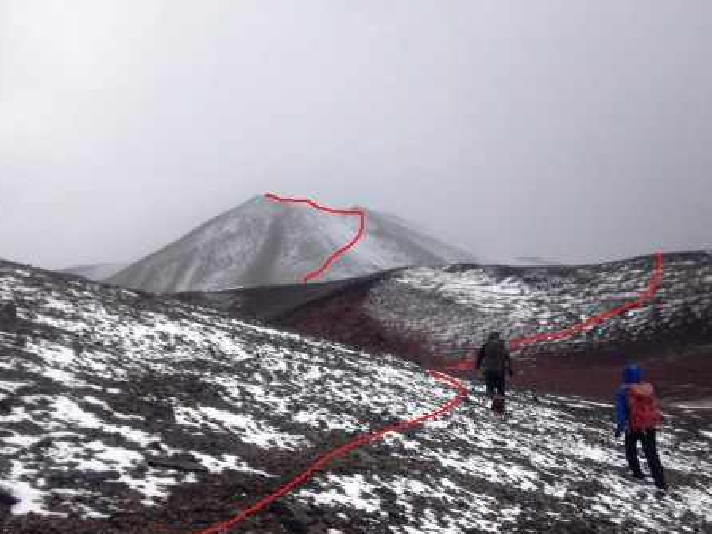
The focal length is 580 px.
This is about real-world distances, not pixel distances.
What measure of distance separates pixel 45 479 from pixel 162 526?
6.15 ft

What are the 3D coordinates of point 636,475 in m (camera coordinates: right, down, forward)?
(7.09, 5.30, 14.59)

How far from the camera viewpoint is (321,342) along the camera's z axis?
92.2 ft

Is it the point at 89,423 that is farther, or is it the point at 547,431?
the point at 547,431

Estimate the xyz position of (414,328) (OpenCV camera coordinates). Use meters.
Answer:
(4.86, 5.19, 48.85)

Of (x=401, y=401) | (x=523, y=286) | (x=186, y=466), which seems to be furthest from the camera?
(x=523, y=286)

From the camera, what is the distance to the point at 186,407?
1228cm

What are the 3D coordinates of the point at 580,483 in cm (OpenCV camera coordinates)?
(518, 501, 1327)

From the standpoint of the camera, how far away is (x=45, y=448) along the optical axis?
8.53 meters

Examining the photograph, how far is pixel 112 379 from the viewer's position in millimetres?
12750

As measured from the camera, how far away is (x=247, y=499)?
856 cm

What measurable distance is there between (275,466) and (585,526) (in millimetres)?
5780

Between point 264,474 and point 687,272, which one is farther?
point 687,272

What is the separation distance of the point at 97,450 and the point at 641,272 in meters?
53.8

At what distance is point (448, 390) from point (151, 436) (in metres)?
14.1

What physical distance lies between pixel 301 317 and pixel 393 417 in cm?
3976

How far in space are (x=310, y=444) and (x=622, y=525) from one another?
20.6 ft

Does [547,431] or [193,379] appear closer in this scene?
[193,379]

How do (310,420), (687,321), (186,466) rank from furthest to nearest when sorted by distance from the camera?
(687,321), (310,420), (186,466)

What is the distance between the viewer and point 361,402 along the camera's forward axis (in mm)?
16507

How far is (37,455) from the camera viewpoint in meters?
8.28

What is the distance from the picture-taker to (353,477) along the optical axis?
34.0 ft

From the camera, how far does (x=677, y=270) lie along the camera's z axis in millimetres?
52152
